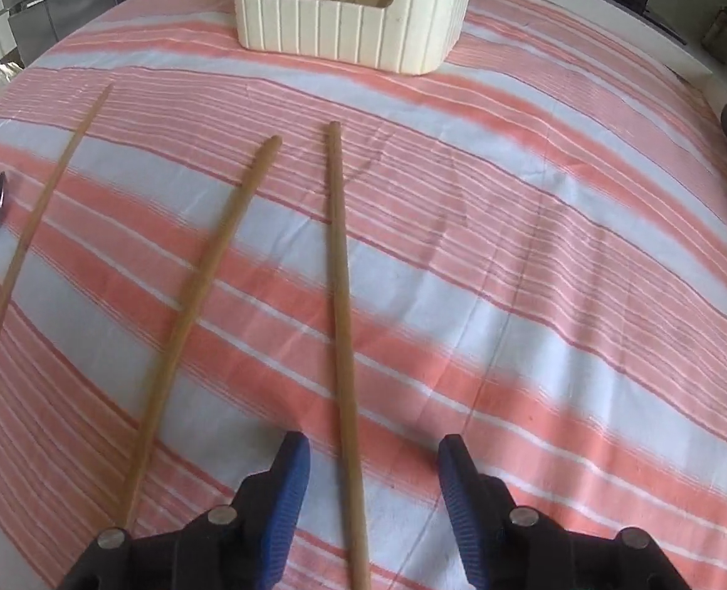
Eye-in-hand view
<question>How far from the camera would you say the surface at (71, 450) is?
A) 204 mm
B) 57 mm
C) 30 mm
D) 107 mm</question>
<answer>D)</answer>
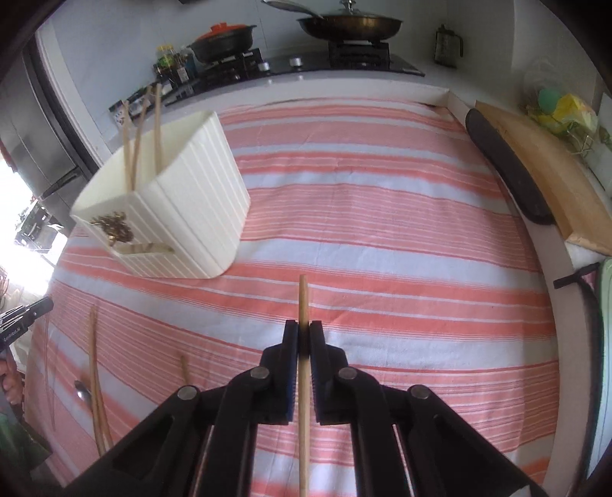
<question>How far from the camera would you say the surface at (150, 248) is?
A) 18 mm
B) 84 mm
C) 39 mm
D) 183 mm</question>
<answer>D)</answer>
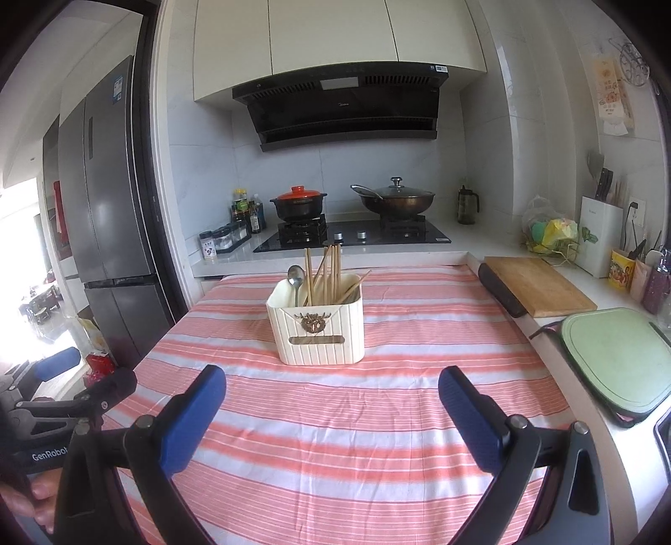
<question>How far from the camera would you say the surface at (376, 475) is?
A) 91 mm
B) 256 mm
C) 430 mm
D) 153 mm</question>
<answer>B)</answer>
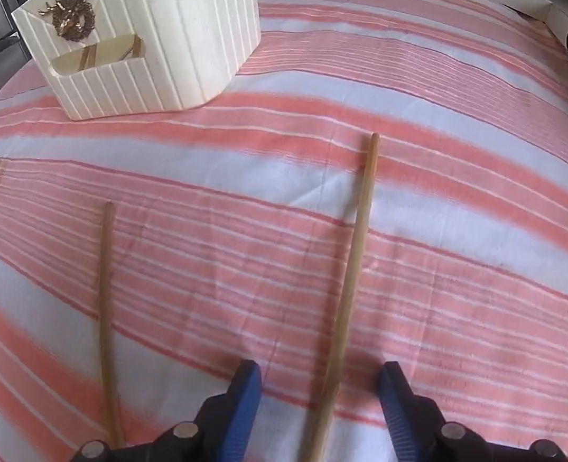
<question>How far from the camera would you say the surface at (165, 309) is?
A) 136 mm
B) 76 mm</question>
<answer>A)</answer>
